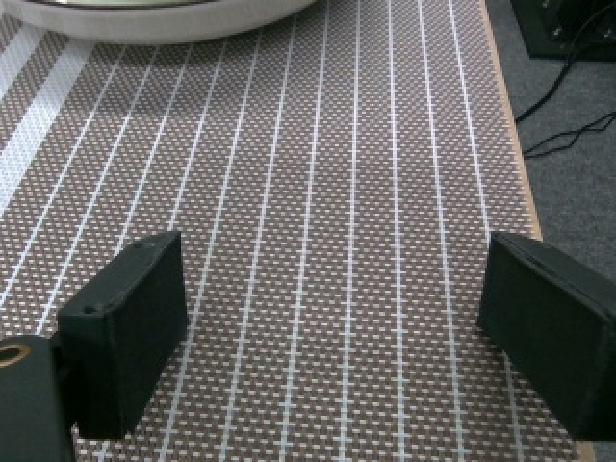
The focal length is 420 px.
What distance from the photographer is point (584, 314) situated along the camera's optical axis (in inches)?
2.57

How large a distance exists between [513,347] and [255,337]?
2.26 inches

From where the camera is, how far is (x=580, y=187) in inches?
37.58

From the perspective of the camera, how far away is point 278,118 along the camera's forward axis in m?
0.141

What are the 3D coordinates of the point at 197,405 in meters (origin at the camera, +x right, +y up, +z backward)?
(-0.025, -0.040, -0.095)

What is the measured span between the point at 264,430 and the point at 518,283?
0.202 ft

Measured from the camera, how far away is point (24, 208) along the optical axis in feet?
0.397

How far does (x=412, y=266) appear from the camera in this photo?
11.4 cm

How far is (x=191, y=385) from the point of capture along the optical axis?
9.7cm

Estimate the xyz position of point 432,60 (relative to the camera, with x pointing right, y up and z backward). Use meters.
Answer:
(0.047, 0.064, -0.158)

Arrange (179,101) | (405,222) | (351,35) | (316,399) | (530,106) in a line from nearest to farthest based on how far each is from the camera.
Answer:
1. (316,399)
2. (405,222)
3. (179,101)
4. (351,35)
5. (530,106)

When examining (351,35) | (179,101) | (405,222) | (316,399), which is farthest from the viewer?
(351,35)

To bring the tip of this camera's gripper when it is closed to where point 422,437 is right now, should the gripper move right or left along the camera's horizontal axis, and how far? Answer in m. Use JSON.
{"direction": "right", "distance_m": 0.019}

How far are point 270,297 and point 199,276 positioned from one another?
2.0 cm

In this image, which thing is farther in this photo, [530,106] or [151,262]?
[530,106]

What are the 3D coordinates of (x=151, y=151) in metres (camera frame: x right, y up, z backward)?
(-0.050, 0.026, -0.133)

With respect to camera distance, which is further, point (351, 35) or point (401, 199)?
point (351, 35)

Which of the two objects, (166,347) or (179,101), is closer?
(166,347)

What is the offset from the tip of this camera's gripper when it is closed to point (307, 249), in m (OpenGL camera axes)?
(-0.007, 0.003, -0.004)

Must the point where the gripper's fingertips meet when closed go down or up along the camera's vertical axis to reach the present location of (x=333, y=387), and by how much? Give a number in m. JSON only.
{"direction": "down", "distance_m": 0.028}

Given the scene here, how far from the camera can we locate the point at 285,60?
157 mm

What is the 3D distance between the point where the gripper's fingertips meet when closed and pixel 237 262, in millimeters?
26

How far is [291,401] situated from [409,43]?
0.138m

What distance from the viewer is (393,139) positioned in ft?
0.451

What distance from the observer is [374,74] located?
0.153 m

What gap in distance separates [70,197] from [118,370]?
80 millimetres

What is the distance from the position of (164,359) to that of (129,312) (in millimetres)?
17
